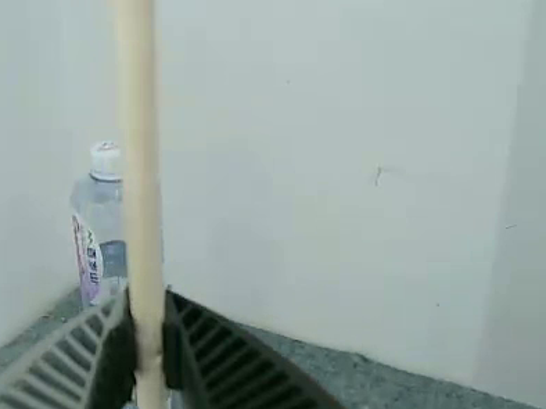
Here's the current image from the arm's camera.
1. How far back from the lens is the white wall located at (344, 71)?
52.4 cm
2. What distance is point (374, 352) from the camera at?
60.7 cm
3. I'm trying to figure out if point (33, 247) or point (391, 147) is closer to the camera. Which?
point (391, 147)
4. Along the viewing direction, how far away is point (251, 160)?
59.4 cm
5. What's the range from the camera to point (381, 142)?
53.6 cm
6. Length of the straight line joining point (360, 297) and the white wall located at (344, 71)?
21.2 cm
